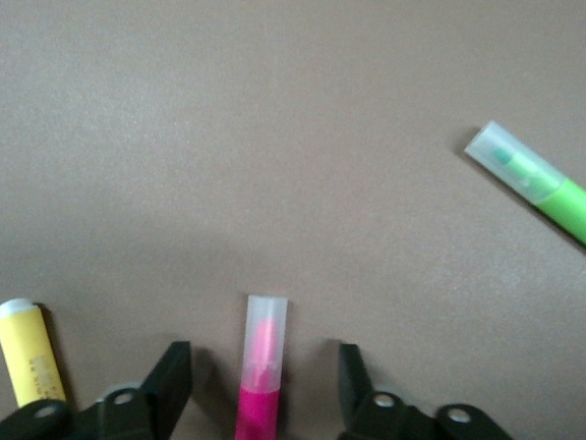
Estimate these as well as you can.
**distance camera the surface at column 88, row 388
I need it in cm.**
~15.9 centimetres

**The surface at column 430, row 127 — depth (cm)?**
~16.7 centimetres

**Locate a pink marker with one point. If it isn't there, say "unknown".**
column 265, row 390

